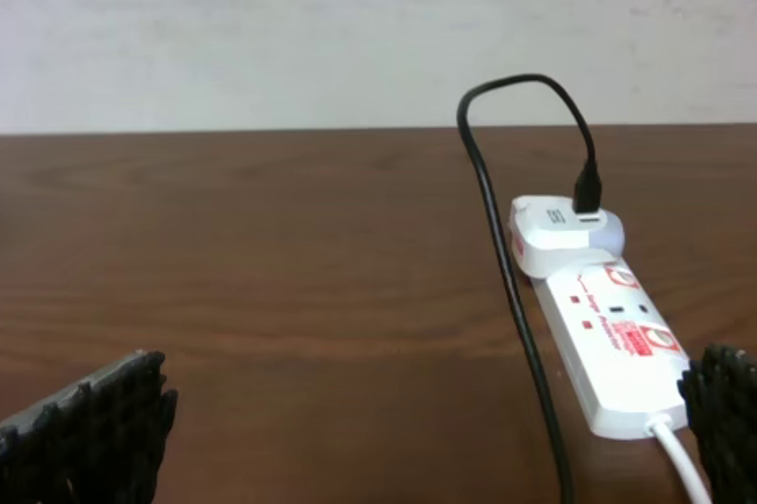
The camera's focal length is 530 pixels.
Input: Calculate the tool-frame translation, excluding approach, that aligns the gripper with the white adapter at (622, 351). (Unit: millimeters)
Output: 112 millimeters right; 120 millimeters down
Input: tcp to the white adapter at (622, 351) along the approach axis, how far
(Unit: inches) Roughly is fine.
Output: 6 inches
